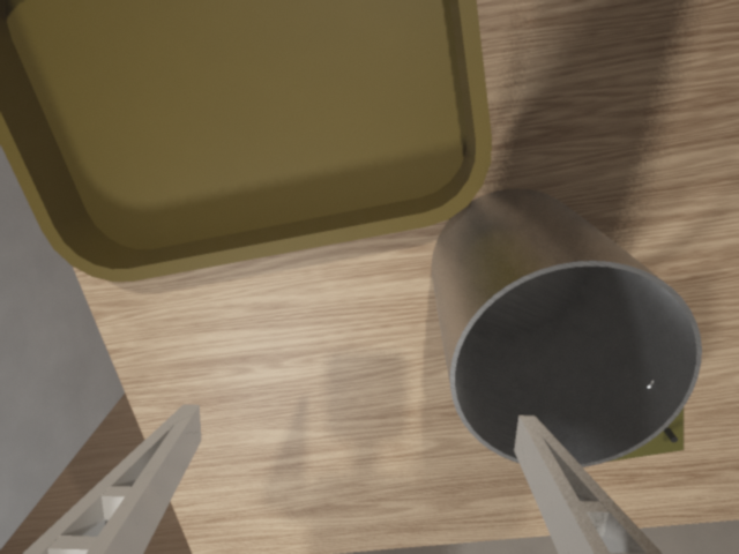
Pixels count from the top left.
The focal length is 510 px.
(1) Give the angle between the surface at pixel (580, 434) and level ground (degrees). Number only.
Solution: 90
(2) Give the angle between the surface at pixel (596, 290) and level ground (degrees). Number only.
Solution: 89
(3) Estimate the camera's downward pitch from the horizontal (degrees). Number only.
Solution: 67
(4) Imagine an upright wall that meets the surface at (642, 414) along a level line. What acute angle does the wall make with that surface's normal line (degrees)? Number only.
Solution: 90
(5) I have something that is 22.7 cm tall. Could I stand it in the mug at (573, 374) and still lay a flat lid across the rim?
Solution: nope
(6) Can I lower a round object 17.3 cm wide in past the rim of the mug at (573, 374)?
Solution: nope
